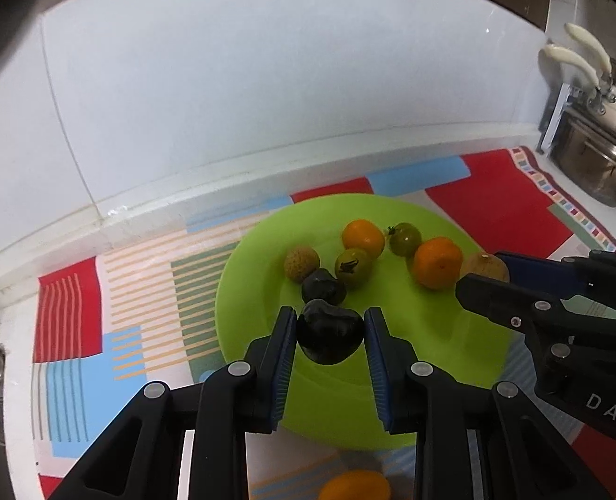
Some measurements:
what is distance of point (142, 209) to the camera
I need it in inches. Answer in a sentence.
That's 9.1 inches.
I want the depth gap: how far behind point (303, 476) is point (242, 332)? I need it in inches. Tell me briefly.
2.0 inches farther.
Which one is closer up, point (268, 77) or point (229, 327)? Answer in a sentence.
Point (229, 327) is nearer.
